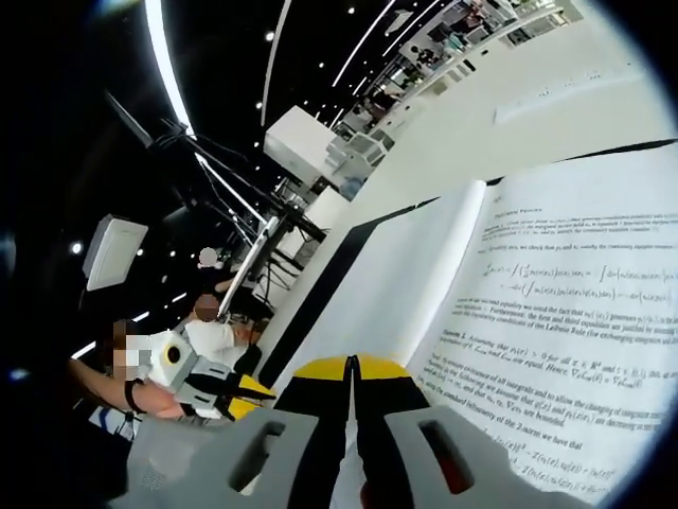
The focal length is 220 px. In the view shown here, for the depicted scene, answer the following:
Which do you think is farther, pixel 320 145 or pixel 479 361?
pixel 320 145

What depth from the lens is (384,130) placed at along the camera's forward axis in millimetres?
2545

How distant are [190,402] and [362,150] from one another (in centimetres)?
343.2

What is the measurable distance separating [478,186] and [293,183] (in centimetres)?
503.0

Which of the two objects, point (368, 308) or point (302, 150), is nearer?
point (368, 308)

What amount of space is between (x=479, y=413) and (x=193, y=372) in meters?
0.321

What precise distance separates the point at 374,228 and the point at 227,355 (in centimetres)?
138.7

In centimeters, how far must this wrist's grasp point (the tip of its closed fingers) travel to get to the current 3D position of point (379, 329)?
3.1

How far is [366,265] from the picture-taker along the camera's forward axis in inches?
9.76

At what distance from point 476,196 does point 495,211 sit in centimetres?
3.1

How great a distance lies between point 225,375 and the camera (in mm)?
232

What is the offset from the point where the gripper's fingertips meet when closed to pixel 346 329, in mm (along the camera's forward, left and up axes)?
(62, 5, 1)

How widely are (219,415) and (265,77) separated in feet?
13.497

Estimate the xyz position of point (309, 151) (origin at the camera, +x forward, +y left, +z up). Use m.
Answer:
(4.016, 0.753, 2.130)

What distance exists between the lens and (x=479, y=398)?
0.197 ft

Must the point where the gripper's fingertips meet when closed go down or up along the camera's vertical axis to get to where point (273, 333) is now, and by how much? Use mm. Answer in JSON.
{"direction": "down", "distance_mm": 85}

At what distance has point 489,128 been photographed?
19.4 centimetres

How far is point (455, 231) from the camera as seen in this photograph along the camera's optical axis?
13.8 centimetres

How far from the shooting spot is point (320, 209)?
1928 mm

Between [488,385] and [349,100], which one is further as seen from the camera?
[349,100]

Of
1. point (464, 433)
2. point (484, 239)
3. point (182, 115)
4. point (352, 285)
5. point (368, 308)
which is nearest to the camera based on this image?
point (464, 433)

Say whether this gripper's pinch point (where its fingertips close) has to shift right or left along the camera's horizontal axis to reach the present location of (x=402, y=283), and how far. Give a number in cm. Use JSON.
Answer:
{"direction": "right", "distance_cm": 3.6}

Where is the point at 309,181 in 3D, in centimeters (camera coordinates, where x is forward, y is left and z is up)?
(450.3, 80.8, 163.5)

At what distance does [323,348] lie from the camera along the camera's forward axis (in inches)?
7.97

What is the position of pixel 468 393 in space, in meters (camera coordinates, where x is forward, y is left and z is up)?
(0.065, -0.046, -0.051)

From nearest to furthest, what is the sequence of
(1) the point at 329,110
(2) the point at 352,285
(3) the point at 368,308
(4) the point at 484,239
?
1. (4) the point at 484,239
2. (3) the point at 368,308
3. (2) the point at 352,285
4. (1) the point at 329,110

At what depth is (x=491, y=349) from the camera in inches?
2.73
